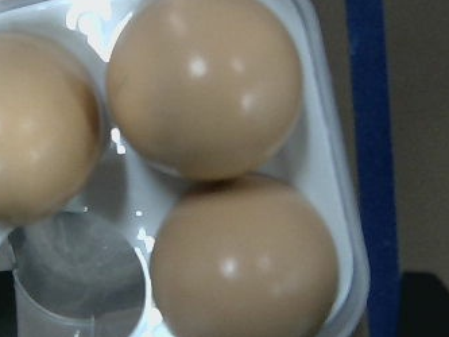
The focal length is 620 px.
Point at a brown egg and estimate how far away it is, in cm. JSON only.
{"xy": [243, 270], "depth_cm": 12.3}
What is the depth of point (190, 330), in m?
0.13
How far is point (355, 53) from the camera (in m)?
0.17
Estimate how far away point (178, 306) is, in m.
0.13
